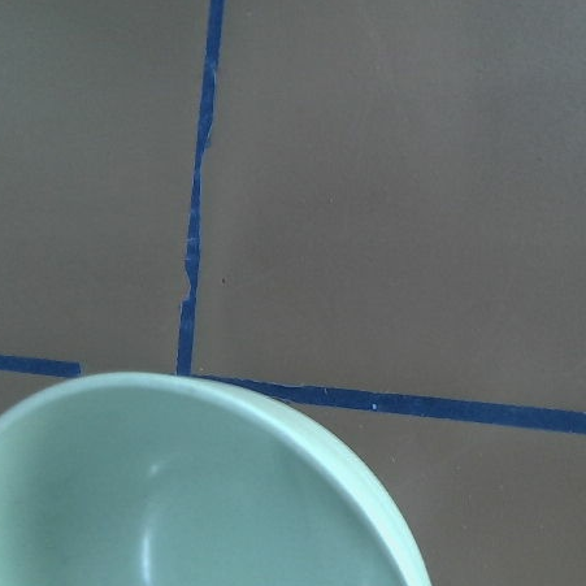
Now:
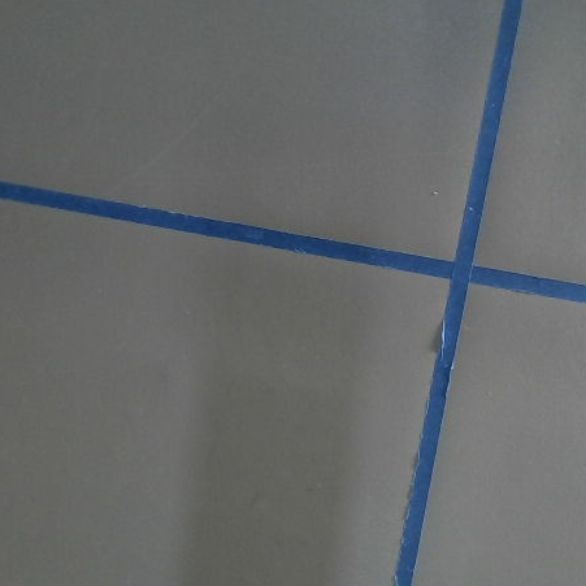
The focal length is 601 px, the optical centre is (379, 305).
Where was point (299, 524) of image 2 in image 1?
out of view
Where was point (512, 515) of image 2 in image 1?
out of view
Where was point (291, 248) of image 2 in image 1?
out of view
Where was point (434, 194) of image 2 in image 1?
out of view
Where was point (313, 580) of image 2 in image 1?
out of view
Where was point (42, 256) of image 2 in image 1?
[460, 484]
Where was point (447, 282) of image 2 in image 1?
out of view
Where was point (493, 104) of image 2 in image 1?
out of view
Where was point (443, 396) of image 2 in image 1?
out of view
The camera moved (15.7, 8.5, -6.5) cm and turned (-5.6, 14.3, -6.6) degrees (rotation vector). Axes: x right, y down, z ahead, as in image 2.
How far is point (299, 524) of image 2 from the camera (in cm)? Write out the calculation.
Match in image 1: out of view, so can't triangulate
Depth ≈ 34.8 cm
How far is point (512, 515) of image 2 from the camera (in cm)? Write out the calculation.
Match in image 1: out of view, so can't triangulate
Depth ≈ 34.1 cm
